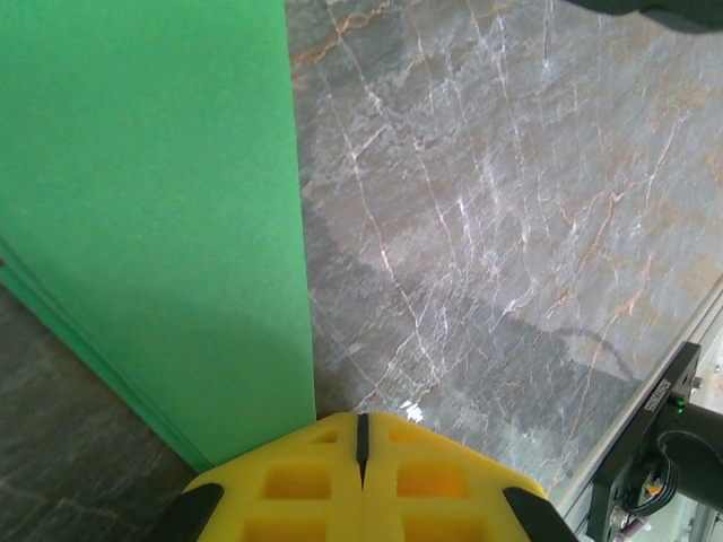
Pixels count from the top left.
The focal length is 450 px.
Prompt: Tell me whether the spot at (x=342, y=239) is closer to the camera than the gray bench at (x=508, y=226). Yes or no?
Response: yes

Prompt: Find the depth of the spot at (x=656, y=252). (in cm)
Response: 24.0

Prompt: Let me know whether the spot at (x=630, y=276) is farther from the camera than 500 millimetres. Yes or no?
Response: no

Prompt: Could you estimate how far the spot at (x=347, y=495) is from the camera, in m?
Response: 0.061

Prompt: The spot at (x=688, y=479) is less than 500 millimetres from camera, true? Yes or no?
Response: yes

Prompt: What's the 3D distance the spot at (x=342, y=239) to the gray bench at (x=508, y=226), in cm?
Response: 6.1

